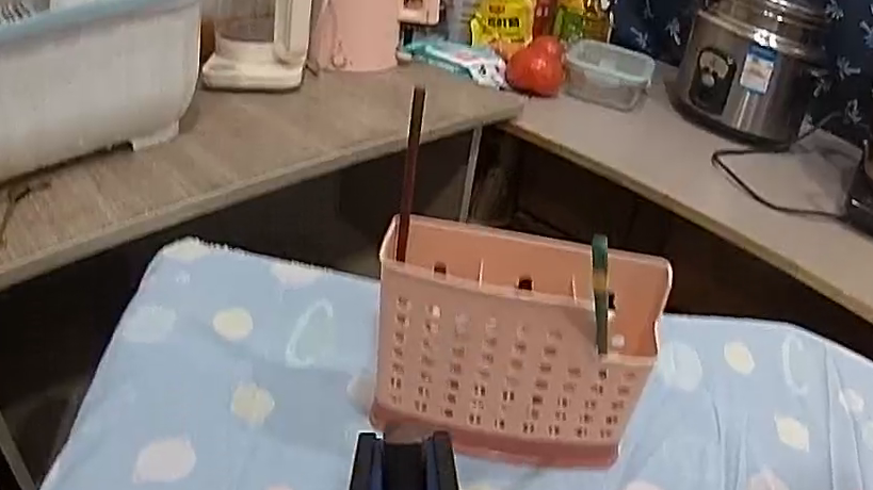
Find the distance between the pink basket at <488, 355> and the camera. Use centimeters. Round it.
41 centimeters, roughly.

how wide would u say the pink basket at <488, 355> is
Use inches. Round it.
I'd put it at 7 inches.

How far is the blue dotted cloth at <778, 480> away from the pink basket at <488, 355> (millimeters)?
That's roughly 272 millimeters.

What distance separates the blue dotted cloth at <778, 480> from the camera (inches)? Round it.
Somewhere near 18 inches.

